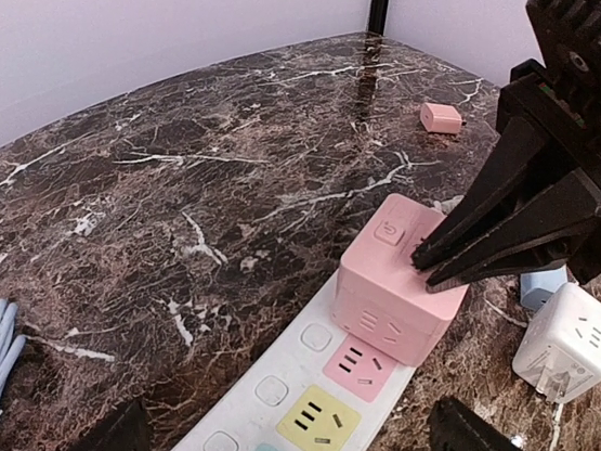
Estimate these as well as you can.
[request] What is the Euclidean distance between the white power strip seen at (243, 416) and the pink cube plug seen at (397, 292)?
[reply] 10.1 centimeters
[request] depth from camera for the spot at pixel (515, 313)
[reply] 26.2 centimeters
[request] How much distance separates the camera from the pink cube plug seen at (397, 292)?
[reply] 16.4 centimeters
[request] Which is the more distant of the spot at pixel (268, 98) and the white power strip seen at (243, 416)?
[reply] the spot at pixel (268, 98)
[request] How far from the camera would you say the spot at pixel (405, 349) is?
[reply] 18.5 centimeters
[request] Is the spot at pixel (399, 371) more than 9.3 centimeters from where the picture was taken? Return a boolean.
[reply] true
